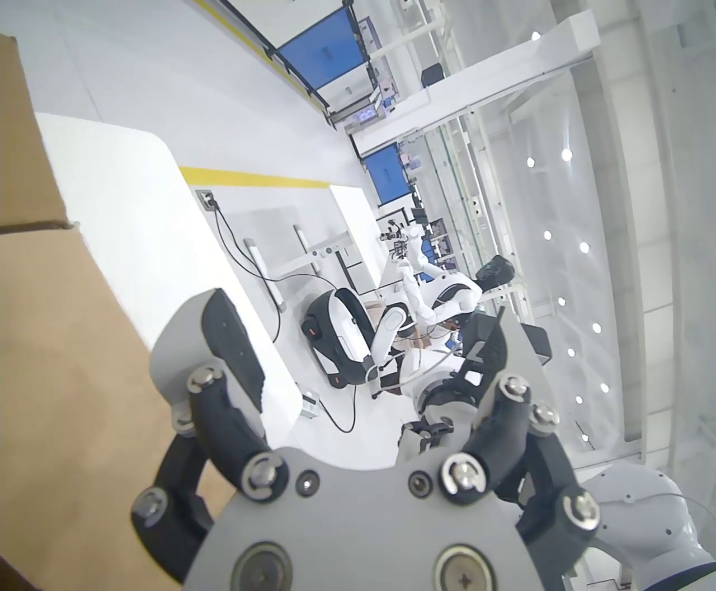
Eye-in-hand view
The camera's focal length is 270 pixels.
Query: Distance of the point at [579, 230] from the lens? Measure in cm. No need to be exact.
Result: 488 cm or so.
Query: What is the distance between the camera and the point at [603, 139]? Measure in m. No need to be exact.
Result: That's 3.94 m.
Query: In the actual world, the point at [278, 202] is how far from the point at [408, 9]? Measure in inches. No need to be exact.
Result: About 201 in, straight-line.
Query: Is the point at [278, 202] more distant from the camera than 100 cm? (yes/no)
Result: Yes.
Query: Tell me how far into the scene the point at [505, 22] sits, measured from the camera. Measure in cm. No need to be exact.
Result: Looks like 428 cm.
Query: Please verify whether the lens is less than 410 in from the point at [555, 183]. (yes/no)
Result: Yes.
